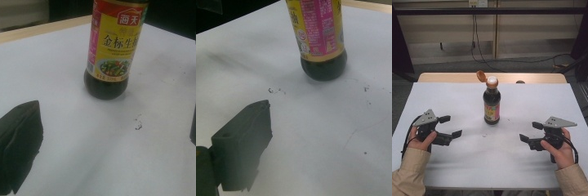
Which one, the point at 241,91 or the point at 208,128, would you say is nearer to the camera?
the point at 208,128

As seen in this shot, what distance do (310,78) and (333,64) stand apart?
4.5cm

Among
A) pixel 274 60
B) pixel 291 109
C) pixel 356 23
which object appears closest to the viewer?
pixel 291 109

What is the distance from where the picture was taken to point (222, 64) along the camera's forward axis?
0.35 meters

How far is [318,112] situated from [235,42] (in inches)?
11.77

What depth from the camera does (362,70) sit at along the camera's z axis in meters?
0.24

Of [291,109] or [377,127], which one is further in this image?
[291,109]

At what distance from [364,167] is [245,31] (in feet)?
1.37

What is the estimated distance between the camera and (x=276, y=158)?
0.18 m

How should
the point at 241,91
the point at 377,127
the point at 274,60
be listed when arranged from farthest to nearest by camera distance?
the point at 274,60 > the point at 241,91 > the point at 377,127

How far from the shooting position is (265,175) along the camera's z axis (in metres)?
0.17

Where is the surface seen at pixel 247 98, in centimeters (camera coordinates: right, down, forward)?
(-6.4, 0.1, 26.0)

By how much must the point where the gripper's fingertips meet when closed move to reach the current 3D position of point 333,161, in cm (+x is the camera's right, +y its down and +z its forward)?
(0.9, 5.0, 5.0)

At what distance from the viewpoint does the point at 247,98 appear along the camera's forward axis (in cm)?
26.0

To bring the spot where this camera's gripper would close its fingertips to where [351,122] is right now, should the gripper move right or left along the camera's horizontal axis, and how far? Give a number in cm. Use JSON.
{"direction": "right", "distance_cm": 3.4}

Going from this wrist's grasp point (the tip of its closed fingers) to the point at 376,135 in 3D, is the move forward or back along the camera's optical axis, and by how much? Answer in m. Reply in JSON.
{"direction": "forward", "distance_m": 0.055}

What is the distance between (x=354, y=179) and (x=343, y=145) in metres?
0.03

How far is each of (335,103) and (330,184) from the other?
0.09m

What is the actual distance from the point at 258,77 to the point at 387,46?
0.21m

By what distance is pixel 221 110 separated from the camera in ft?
0.83

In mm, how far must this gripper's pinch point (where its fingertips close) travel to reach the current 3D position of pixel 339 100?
105

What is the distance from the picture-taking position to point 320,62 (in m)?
0.22

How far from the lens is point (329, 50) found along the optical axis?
208mm

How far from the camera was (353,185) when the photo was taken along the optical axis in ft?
0.46

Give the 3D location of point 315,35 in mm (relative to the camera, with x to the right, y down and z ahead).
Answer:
(24, -70, 196)

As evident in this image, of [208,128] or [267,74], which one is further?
[267,74]

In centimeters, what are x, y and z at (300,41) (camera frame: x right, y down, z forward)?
(0.9, -6.8, 21.3)
